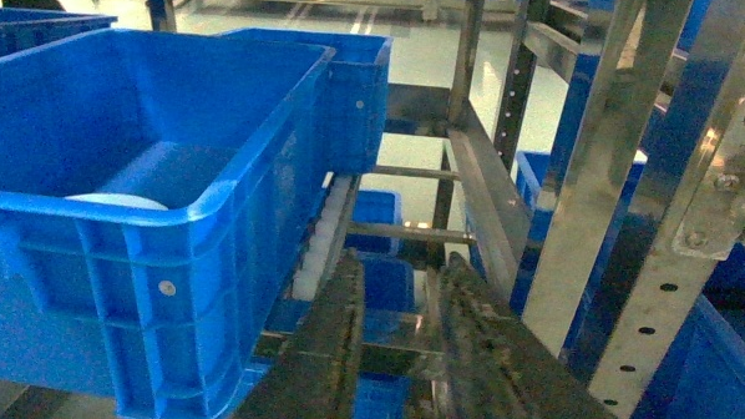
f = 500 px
<question>what's the in-plane offset to the big crate @ (131, 303) from the tool tip's line
(Unit: m)</question>
<answer>Move the gripper 0.137 metres to the left and 0.145 metres down.</answer>
<question>Could you estimate how far the big crate @ (131, 303) is from the camera, in m?</question>
<answer>Looks like 0.282 metres.</answer>
